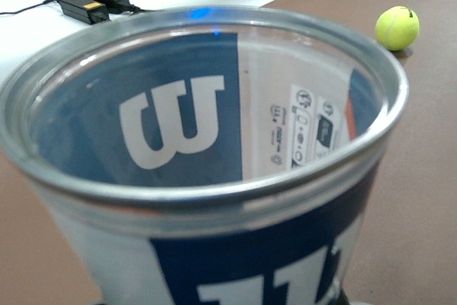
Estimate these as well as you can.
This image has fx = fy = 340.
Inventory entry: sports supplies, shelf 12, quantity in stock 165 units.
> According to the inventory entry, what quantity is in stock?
The quantity in stock is 165 units.
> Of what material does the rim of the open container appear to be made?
Shiny metal.
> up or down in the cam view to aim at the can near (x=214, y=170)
Up, as the camera sees it.
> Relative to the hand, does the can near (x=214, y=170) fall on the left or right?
The answer is left.
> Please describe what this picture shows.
The picture shows a close view of an open, clear cylindrical container with dark blue and white printing, with a tennis ball on a brownish surface behind it and a black device with cables in the upper left.
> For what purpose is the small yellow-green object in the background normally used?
It is normally used for playing tennis.
